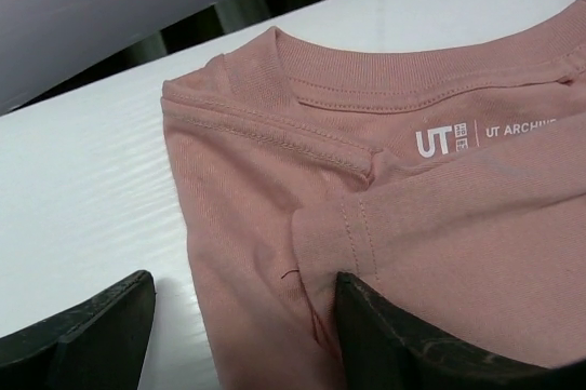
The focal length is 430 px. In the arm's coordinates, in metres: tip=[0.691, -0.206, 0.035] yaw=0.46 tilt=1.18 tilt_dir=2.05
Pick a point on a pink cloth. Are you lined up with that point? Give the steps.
Pink cloth: pixel (442, 175)
Spot straight below the gripper: (242, 281)
Error right in the picture: about 0.070 m
Error up in the picture: about 0.036 m
Picture right, in the arm's axes = (cos(yaw), sin(yaw)) = (cos(0.46), sin(0.46)) = (0.896, 0.444)
Picture up, in the arm's axes = (-sin(yaw), cos(yaw)) = (-0.444, 0.896)
Move = error right * picture right + error up * picture up = 0.070 * (0.896, 0.444) + 0.036 * (-0.444, 0.896) = (0.047, 0.063) m
New position = tip + move = (0.691, -0.206) + (0.047, 0.063) = (0.738, -0.143) m
Length of the move = sqrt(0.047^2 + 0.063^2) = 0.079 m
Lined up (within 0.02 m)? 0.079 >= 0.02, so no
